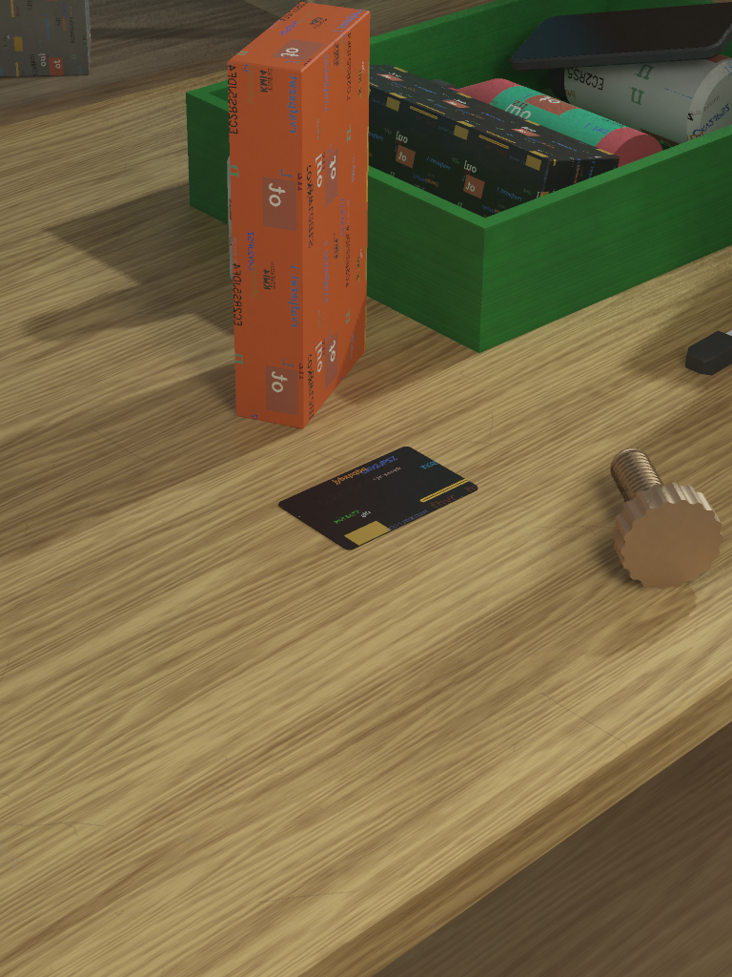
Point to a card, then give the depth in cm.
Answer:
(377, 497), 101.0 cm

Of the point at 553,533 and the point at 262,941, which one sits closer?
the point at 262,941

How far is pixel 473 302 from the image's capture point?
1128 millimetres

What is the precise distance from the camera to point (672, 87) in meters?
1.339

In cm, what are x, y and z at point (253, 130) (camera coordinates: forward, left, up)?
(98.9, 5.4, 17.1)

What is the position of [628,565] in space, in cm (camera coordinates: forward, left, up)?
(93.6, -11.9, -3.5)

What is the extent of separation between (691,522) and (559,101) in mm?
443

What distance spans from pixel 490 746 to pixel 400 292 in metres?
0.391

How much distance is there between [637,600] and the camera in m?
0.939

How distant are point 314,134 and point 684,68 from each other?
16.74 inches

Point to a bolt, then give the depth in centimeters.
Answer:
(661, 525), 92.7 centimeters

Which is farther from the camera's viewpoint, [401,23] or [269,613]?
[401,23]

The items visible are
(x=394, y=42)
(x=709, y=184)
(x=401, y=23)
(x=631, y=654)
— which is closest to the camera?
(x=631, y=654)

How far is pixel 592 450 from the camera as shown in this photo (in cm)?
105.2

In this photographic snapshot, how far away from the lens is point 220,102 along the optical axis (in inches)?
49.20

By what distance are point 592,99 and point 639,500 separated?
532 millimetres

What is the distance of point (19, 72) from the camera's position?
145.7 centimetres

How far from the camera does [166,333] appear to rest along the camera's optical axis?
3.791 ft

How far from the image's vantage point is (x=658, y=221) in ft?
3.944
